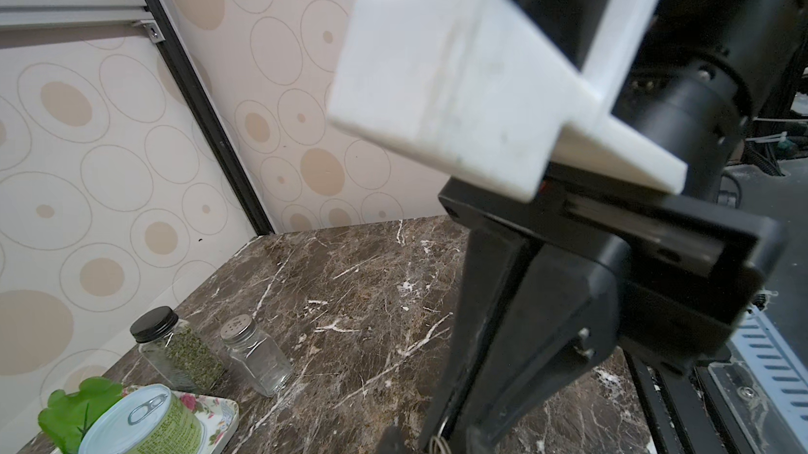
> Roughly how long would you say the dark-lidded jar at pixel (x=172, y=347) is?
about 11.3 centimetres
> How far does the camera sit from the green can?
about 29.1 centimetres
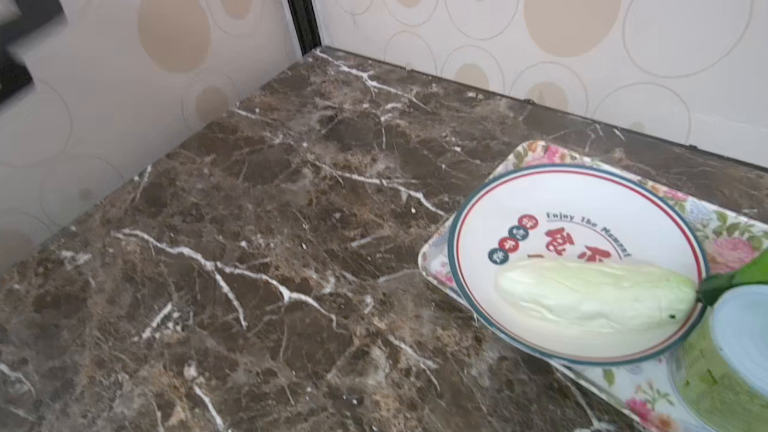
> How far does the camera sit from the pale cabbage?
about 28.1 centimetres
